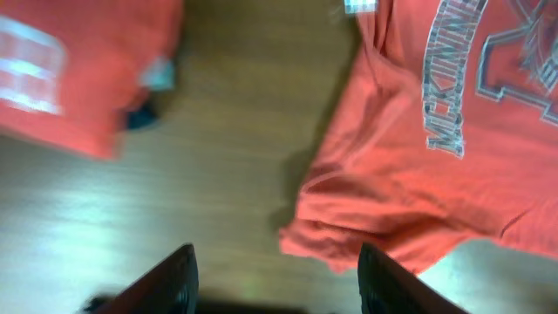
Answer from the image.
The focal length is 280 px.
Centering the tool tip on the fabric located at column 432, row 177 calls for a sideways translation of 17.5 cm right.
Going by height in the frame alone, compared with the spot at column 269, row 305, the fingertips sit higher.
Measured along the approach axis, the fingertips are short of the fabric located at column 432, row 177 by 20.8 cm.
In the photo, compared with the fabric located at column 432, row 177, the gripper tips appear lower.
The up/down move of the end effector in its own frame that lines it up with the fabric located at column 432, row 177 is 9.0 cm down.
